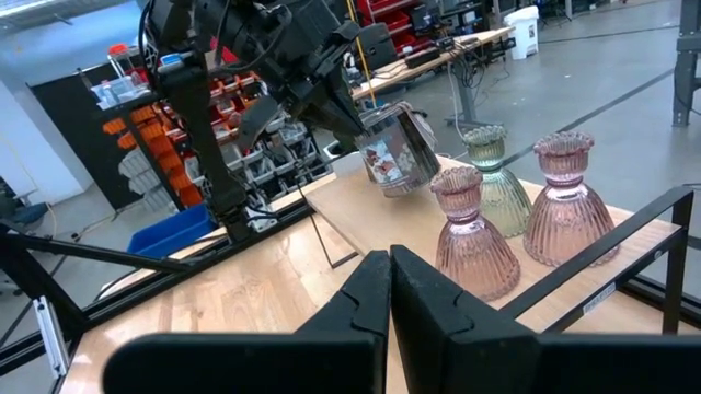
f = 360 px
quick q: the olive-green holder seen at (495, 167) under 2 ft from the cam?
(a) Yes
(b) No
a
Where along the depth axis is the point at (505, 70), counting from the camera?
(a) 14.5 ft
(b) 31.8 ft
a
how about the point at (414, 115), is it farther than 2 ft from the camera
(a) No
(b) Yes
a
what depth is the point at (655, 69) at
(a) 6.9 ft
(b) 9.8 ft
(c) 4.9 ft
b
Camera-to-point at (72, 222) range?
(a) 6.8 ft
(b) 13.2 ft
b
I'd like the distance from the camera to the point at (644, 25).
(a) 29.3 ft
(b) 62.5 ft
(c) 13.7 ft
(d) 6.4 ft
c
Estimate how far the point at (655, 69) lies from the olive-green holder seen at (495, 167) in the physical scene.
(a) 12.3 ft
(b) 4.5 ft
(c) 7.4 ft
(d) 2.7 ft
a
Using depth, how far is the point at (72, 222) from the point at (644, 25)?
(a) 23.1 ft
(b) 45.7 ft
a
